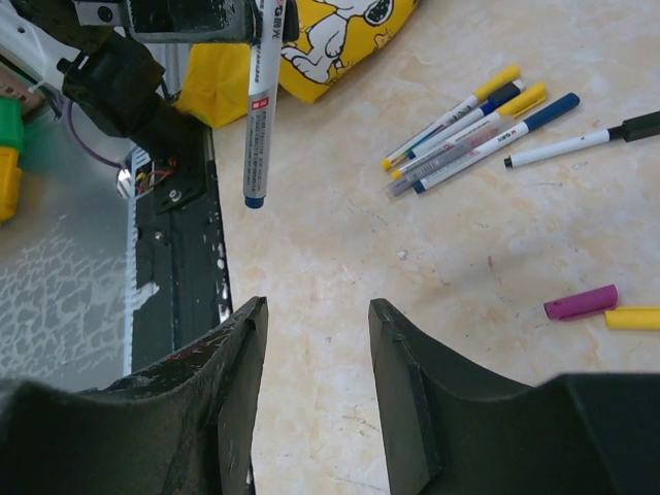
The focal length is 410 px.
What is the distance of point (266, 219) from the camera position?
407mm

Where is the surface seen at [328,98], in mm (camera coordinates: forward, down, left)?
(441, -167, 2)

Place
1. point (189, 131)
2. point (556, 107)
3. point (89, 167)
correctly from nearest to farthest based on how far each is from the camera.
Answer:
point (556, 107) < point (189, 131) < point (89, 167)

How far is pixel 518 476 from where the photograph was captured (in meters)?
0.045

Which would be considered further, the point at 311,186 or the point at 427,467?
the point at 311,186

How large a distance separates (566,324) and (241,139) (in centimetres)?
38.1

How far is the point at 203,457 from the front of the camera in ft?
0.231

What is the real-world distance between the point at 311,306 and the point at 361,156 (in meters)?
0.152

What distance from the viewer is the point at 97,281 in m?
0.470

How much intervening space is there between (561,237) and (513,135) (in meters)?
0.092

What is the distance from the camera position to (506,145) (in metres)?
0.328

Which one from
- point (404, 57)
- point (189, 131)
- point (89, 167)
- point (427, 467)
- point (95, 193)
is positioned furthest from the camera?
point (89, 167)

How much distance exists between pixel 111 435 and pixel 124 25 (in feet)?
0.626

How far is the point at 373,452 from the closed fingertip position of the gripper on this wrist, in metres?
0.176

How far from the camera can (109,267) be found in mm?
470

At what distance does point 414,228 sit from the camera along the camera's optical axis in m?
0.333

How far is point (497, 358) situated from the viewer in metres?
0.268

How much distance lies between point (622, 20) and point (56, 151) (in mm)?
767

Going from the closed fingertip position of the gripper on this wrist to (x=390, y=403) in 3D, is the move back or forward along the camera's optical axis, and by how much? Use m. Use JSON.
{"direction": "back", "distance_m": 0.044}

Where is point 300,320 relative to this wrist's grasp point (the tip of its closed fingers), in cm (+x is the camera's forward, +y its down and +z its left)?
(19.4, 3.8, 2.1)

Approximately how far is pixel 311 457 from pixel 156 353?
0.188m

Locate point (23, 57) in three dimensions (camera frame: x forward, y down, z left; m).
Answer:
(0.365, -0.177, 0.280)

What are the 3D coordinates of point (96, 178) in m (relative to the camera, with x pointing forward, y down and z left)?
(0.568, -0.102, 0.331)

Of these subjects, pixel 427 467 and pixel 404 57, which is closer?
pixel 427 467

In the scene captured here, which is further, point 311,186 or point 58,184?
point 58,184

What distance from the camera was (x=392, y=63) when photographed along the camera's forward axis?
1.385ft

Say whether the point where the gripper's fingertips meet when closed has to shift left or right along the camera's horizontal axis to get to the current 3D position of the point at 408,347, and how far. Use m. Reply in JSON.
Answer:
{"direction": "right", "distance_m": 0.023}
